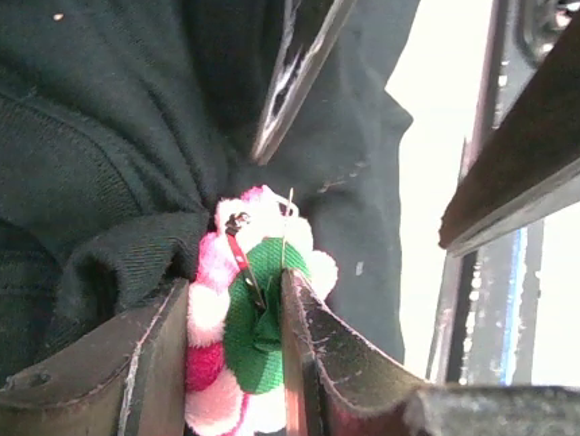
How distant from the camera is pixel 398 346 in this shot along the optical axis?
25.0 centimetres

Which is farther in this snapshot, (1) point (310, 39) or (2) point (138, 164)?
(2) point (138, 164)

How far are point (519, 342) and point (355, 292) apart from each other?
0.771ft

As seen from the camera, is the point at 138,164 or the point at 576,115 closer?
the point at 576,115

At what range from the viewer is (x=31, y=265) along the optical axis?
0.12m

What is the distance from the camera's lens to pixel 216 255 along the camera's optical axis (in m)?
0.13

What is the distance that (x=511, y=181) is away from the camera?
4.72 inches

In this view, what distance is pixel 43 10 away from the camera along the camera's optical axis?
11.1cm

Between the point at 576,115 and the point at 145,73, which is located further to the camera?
the point at 145,73

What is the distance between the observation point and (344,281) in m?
0.20

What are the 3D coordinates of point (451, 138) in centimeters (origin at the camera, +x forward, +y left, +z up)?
(32.6, -9.9, 4.9)

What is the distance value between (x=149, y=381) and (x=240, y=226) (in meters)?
0.06

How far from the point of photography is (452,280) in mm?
325

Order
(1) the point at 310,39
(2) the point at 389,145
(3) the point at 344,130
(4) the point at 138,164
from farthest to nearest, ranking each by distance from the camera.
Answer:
(2) the point at 389,145 > (3) the point at 344,130 > (4) the point at 138,164 > (1) the point at 310,39

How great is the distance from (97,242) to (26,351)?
0.03 metres

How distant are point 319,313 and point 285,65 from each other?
0.170ft

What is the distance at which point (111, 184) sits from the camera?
12.7 cm

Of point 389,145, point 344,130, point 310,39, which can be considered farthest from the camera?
point 389,145

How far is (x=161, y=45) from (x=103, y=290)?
65 millimetres

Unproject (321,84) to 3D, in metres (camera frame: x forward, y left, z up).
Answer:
(0.172, -0.010, 0.044)

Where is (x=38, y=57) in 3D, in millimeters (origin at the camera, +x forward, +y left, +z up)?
(112, 56, 36)

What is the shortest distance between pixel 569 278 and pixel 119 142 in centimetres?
47.4

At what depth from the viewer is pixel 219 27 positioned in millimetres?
137
